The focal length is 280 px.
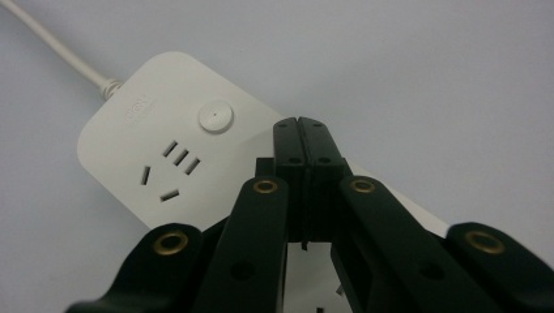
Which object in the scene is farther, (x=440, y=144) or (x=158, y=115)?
(x=440, y=144)

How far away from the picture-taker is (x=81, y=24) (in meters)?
0.182

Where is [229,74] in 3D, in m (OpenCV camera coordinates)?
(-0.028, -0.047, 0.163)

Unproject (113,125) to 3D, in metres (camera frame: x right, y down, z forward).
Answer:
(-0.070, -0.013, 0.121)

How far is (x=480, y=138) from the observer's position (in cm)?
14.2

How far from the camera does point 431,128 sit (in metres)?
0.145

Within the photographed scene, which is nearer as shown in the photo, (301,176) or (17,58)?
(301,176)

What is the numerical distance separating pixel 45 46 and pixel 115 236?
0.441 feet

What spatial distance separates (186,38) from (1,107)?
11.5 centimetres

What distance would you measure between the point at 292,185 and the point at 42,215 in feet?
0.461

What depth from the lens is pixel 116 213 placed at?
0.142m

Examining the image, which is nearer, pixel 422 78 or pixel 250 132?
pixel 250 132

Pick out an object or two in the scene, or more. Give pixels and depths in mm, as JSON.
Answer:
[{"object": "strip", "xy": [162, 137], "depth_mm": 118}, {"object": "round button", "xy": [216, 116], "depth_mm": 117}]

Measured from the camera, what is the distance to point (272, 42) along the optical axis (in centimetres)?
16.8

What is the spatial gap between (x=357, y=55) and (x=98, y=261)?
0.173 m

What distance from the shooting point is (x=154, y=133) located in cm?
11.9

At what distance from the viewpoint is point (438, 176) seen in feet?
0.451

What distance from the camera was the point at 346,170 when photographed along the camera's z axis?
0.291 ft
